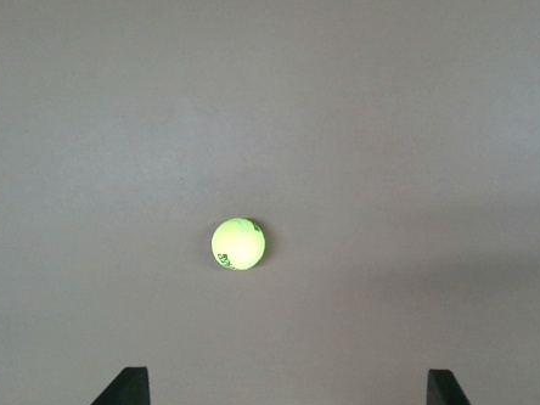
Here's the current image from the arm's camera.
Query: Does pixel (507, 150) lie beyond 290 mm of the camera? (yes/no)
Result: Yes.
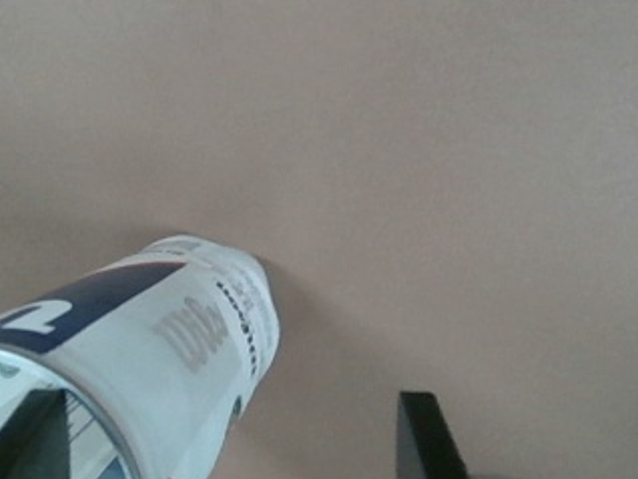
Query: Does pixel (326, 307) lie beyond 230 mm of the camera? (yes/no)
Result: Yes.
